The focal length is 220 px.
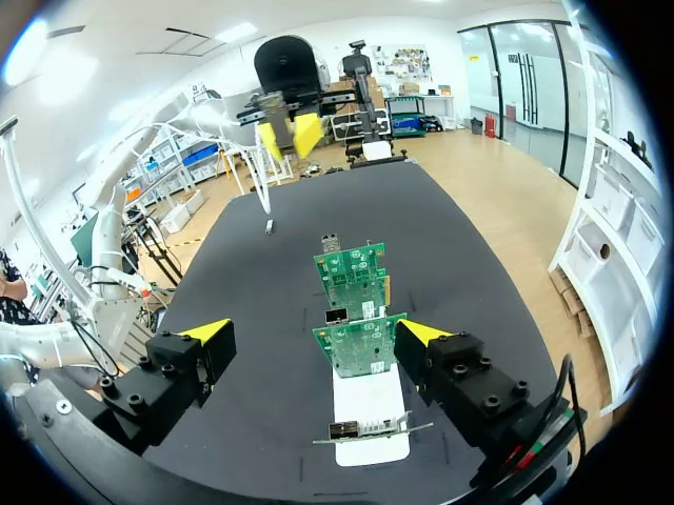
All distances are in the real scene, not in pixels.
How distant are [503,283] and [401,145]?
3193 millimetres

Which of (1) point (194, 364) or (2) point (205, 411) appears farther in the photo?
(2) point (205, 411)

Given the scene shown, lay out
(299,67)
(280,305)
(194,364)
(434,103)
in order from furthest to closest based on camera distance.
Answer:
(434,103), (280,305), (299,67), (194,364)

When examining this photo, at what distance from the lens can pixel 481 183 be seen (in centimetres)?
176.5

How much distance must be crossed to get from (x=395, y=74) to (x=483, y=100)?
73.03 inches

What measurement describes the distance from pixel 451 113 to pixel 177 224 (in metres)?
5.080

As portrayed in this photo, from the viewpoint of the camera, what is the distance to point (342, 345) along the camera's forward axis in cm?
15.9

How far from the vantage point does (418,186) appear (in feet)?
1.781

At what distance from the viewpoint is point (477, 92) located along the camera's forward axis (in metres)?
2.743

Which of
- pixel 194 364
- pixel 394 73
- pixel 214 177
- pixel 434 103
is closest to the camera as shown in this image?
pixel 194 364

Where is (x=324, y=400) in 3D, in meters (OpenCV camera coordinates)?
(0.003, 0.188, 0.221)

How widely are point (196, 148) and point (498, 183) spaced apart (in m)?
4.723

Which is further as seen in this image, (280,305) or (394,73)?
(394,73)

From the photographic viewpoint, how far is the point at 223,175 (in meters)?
4.037

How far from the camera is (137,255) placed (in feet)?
4.278

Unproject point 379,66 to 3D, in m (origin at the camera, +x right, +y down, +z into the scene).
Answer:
(0.971, -3.019, 2.771)

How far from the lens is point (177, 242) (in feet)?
7.808

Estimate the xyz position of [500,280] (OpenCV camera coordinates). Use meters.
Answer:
(0.290, 0.058, 0.272)

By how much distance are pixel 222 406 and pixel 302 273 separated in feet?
0.884

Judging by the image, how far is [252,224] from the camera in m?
0.587

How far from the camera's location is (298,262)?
42.8 centimetres

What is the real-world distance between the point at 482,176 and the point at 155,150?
19.658ft

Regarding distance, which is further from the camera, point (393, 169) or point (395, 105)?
point (395, 105)
